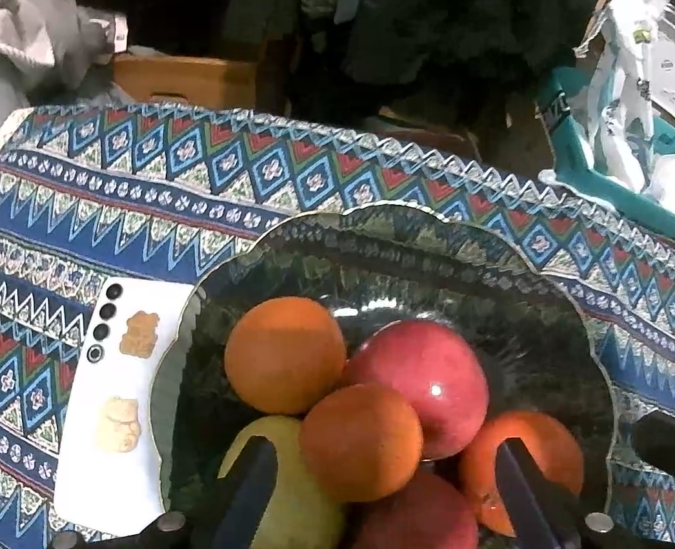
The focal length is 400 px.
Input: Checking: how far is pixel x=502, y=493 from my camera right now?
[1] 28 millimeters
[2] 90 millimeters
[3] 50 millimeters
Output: 2
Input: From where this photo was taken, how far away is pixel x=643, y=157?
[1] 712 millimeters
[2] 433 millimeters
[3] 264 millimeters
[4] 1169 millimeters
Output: 2
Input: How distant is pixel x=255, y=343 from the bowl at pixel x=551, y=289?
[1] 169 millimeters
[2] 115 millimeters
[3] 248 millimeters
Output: 1
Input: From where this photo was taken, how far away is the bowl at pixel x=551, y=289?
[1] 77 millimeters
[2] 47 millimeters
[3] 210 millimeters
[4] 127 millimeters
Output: 3
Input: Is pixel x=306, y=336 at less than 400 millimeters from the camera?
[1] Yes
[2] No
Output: 1
